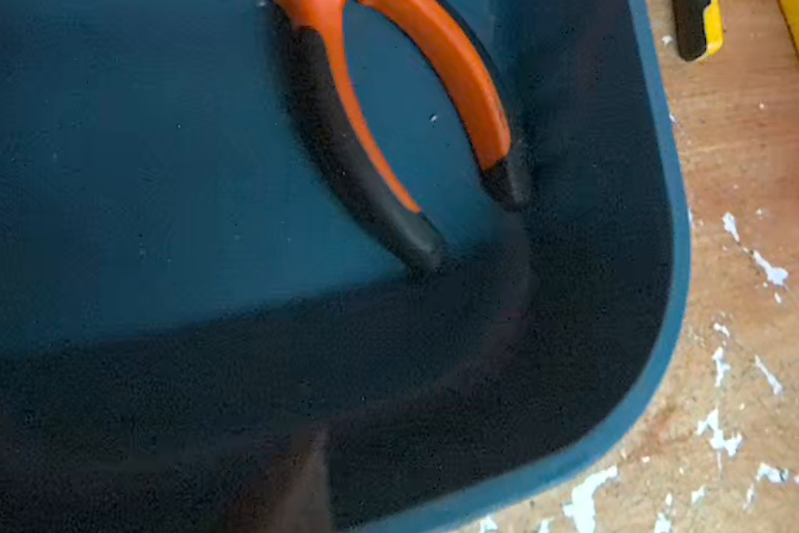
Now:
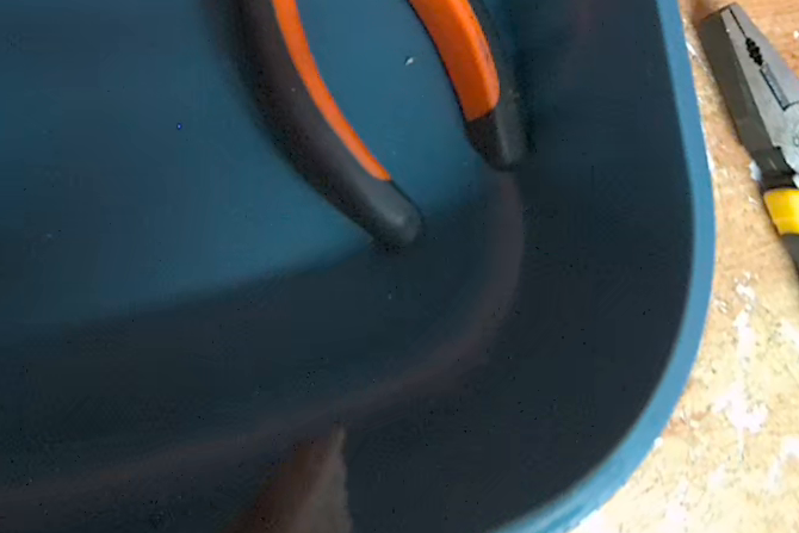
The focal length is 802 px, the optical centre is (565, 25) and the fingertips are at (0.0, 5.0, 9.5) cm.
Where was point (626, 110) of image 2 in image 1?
[617, 163]
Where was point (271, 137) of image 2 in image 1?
[321, 177]
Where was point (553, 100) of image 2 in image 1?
[555, 153]
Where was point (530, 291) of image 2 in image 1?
[532, 313]
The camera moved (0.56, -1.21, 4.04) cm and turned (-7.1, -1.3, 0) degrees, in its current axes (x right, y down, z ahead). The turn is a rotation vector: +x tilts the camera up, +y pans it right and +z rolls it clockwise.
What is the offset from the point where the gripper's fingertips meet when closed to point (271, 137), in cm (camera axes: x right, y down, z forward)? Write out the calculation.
Match in image 1: (321, 177)
Lens distortion: small
With the camera's turn undone = (321, 177) rotated by (7.1, 1.3, 0) degrees = (344, 75)
Shift in x = 344 − 271 = 73 px
Pixels from centre = 344 − 565 = -221 px
Depth = (focal length × move right − pixels from centre × move ahead) / shift = (802 × 0.56 − (-221) × 4.04) / 73 = (449.12 − (-892.84)) / 73 = 1341.96 / 73 = 18.4 cm
Right of the camera ≈ -6.8 cm
Down from the camera ≈ 2.4 cm
Offset = (right, down, depth) − fingertips = (-6.8, 2.4, 18.4) − (0.0, 5.0, 9.5) = (-6.8, -2.6, 8.9) cm
Between the fingers? no
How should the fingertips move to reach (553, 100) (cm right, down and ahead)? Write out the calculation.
Match in image 1: (555, 153)
Lens distortion: small, but non-square pixels can throw off triangulation
Depth by eye ≈ 20.0 cm
Right of the camera = (x − centre x) × depth / focal length = (553 − 565) × 20.0 / 802 = -0.3 cm
Down from the camera = (y − centre y) × depth / focal length = (100 − 25) × 20.0 / 802 = 1.9 cm
Offset = (right, down, depth) − fingertips = (-0.3, 1.9, 20.0) − (0.0, 5.0, 9.5) = (-0.3, -3.1, 10.5) cm
Between the fingers? no
